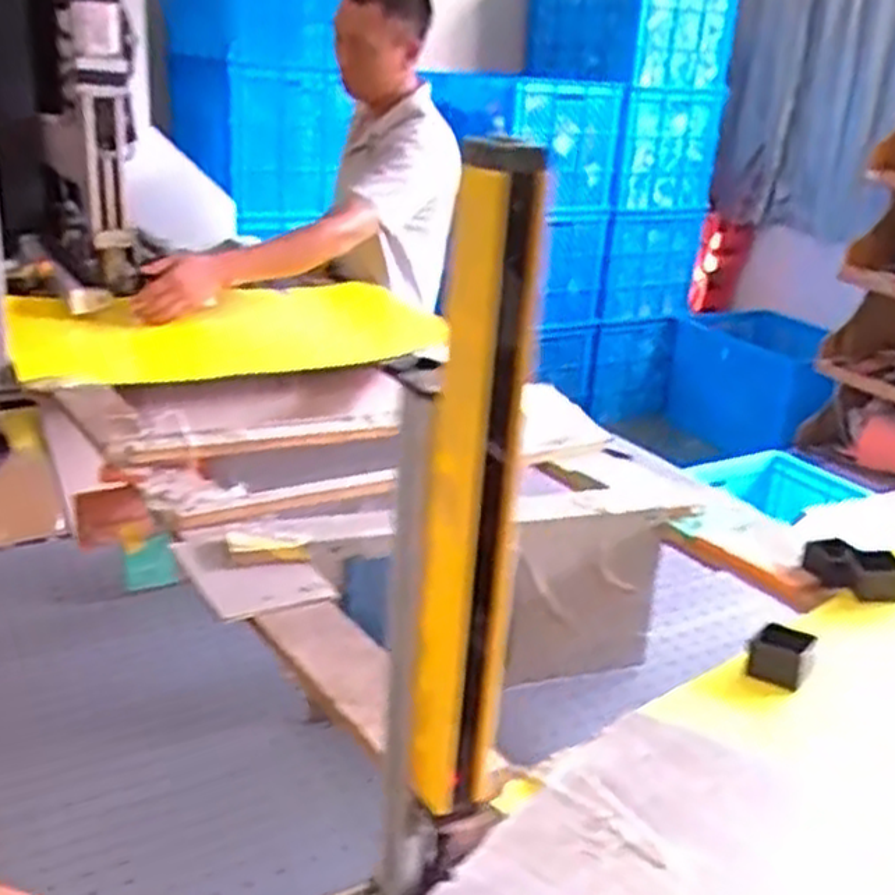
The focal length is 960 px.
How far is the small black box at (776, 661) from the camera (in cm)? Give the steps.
Edges: (748, 645), (811, 665)
Actual size ~ 5.7 cm
Size in the image = sqrt((811 - 748)**2 + (665 - 645)**2) = 66 px
Depth = focal length * actual size / size in the image = 960 * 5.7 / 66 = 82.9 cm
